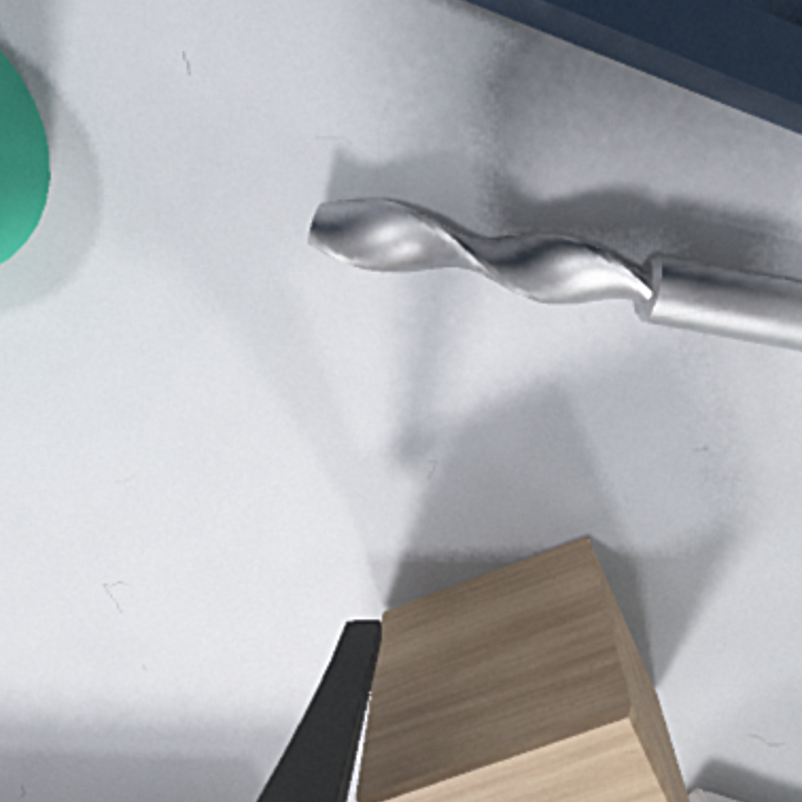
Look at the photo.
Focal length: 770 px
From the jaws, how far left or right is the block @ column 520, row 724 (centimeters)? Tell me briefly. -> Close to 2.2cm left.
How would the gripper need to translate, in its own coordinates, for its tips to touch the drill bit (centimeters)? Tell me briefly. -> Head 1.0cm left, 5.8cm up and 1.2cm forward.
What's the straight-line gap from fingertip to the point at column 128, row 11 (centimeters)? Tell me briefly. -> Roughly 12.6cm.
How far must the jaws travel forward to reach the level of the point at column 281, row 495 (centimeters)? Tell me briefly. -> It's 1.9cm.
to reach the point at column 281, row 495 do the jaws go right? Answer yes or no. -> No
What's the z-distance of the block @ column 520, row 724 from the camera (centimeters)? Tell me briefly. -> 11.2cm.
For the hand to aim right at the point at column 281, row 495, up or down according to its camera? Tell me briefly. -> That's a move up.
